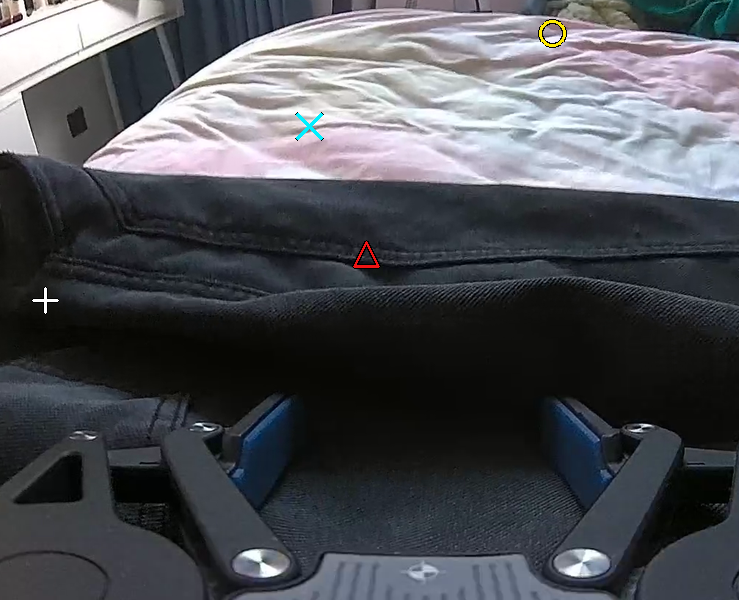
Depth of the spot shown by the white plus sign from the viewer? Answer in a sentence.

The scene depth at the spot shown by the white plus sign is 21.0 centimeters.

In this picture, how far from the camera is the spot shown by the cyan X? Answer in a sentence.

Looking through the camera, the spot shown by the cyan X is about 42.8 centimeters away.

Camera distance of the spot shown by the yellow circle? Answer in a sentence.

From where the picture was taken, the spot shown by the yellow circle is about 59.7 centimeters away.

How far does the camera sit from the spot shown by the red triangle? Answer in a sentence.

Measured from the camera, the spot shown by the red triangle is 22.9 centimeters away.

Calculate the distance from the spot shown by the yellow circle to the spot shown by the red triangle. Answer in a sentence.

Measured point to point, the spot shown by the yellow circle and the spot shown by the red triangle are 52.9 centimeters apart.

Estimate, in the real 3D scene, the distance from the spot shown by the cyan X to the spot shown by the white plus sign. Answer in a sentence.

The segment joining the spot shown by the cyan X and the spot shown by the white plus sign has a length of 27.4 centimeters.

